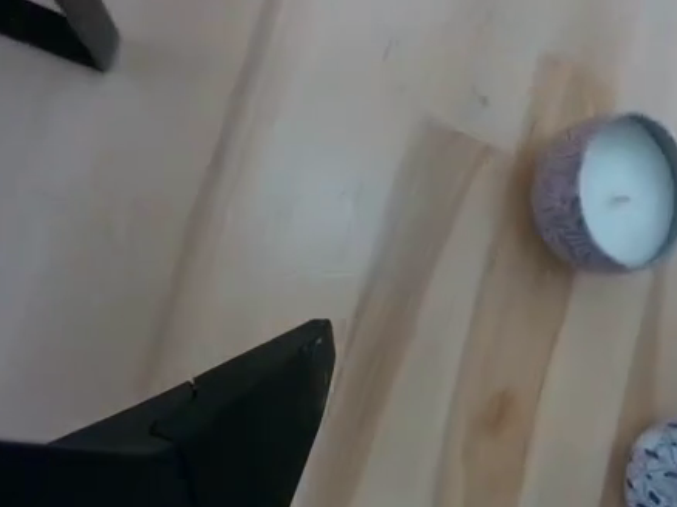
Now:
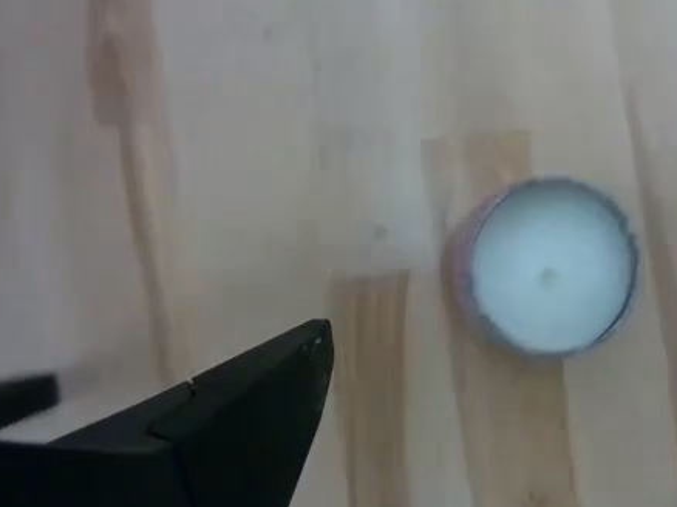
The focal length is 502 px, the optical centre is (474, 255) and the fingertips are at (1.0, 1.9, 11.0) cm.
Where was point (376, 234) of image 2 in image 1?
[480, 100]
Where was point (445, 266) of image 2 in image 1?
[520, 159]
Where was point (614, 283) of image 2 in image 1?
[662, 223]
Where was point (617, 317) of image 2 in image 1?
[660, 251]
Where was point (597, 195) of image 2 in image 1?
[663, 147]
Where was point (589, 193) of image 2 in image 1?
[658, 143]
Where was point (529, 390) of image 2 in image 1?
[540, 293]
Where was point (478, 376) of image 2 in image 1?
[508, 263]
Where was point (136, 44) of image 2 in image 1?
out of view
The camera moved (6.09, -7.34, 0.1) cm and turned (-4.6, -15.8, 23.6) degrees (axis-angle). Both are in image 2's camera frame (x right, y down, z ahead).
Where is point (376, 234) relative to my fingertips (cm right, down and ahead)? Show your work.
Match in image 1: (480, 100)
Lens distortion: small
Without the rotation = (480, 100) rotated by (4.6, 15.8, -23.6) degrees = (545, 33)
Disparity in y = 33 − 234 = -201 px
Pixels from centre = 33 − 255 = -222 px
Depth = (focal length × move down − pixels from centre × move ahead) / disparity = (502 × (-7.34) − (-222) × 0.1) / (-201) = (-3684.68 − (-22.2)) / (-201) = -3662.48 / (-201) = 18.2 cm
Right of the camera = (x − centre x) × depth / focal length = (376 − 474) × 18.2 / 502 = -3.6 cm
Down from the camera = (y − centre y) × depth / focal length = (234 − 255) × 18.2 / 502 = -0.8 cm
Offset = (right, down, depth) − fingertips = (-3.6, -0.8, 18.2) − (1.0, 1.9, 11.0) = (-4.6, -2.7, 7.2) cm
Would the fingertips close on that exact spot? no
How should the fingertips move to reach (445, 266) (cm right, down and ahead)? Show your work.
Match in image 1: (520, 159)
Lens distortion: small
Without the rotation = (520, 159) rotated by (4.6, 15.8, -23.6) degrees = (610, 70)
Disparity in y = 70 − 266 = -196 px
Pixels from centre = 70 − 255 = -185 px
Depth = (focal length × move down − pixels from centre × move ahead) / disparity = (502 × (-7.34) − (-185) × 0.1) / (-196) = (-3684.68 − (-18.5)) / (-196) = -3666.18 / (-196) = 18.7 cm
Right of the camera = (x − centre x) × depth / focal length = (445 − 474) × 18.7 / 502 = -1.1 cm
Down from the camera = (y − centre y) × depth / focal length = (266 − 255) × 18.7 / 502 = 0.4 cm
Offset = (right, down, depth) − fingertips = (-1.1, 0.4, 18.7) − (1.0, 1.9, 11.0) = (-2.1, -1.5, 7.7) cm
Would the fingertips close on that exact spot? no
